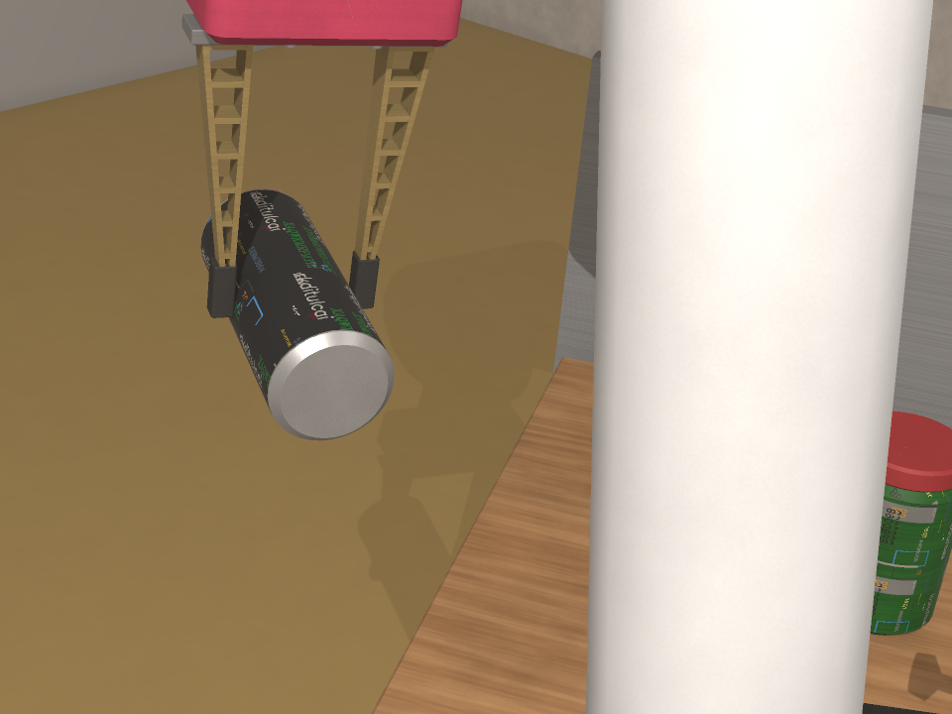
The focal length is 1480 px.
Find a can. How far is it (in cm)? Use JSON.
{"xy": [301, 322], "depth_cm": 59.1}
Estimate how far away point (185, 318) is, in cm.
267.1
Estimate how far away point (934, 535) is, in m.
0.90
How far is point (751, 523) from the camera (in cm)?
38.0
